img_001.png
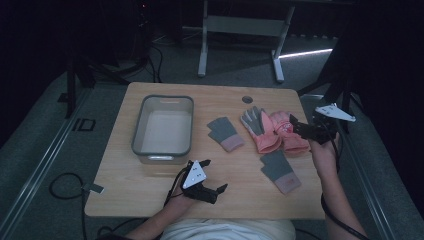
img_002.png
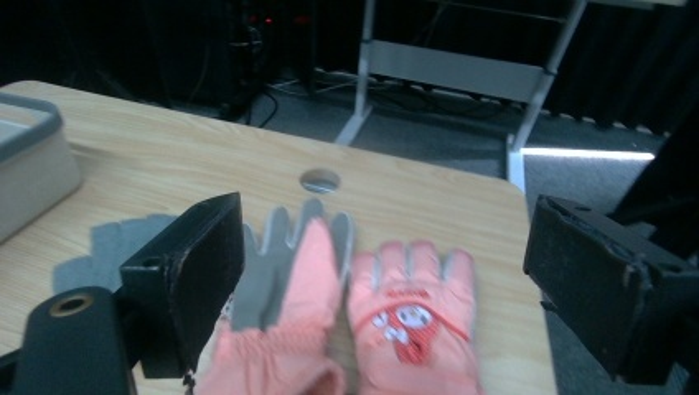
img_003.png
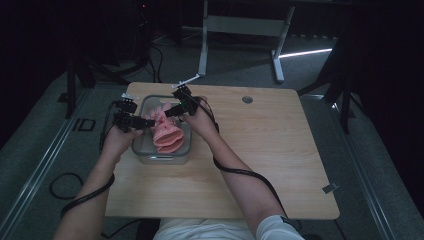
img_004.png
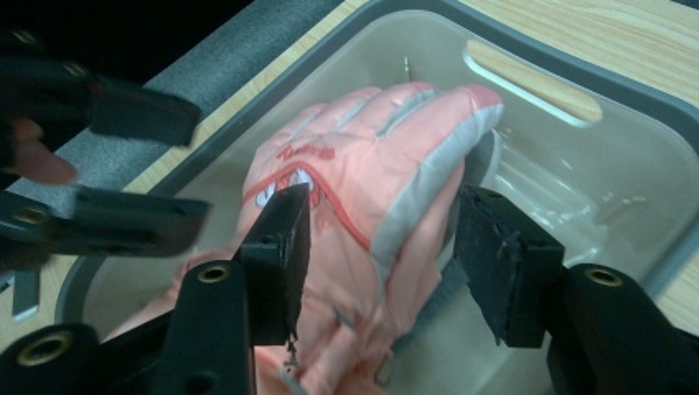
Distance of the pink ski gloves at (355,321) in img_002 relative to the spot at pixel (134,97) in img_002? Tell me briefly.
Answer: roughly 147.9 cm
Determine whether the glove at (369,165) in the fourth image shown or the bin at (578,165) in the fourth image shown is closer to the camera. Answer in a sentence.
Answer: It's the glove.
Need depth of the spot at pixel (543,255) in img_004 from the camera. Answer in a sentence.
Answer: I'd estimate 6.9 cm.
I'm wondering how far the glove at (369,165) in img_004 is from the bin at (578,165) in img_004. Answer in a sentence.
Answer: I'd say 14.6 cm.
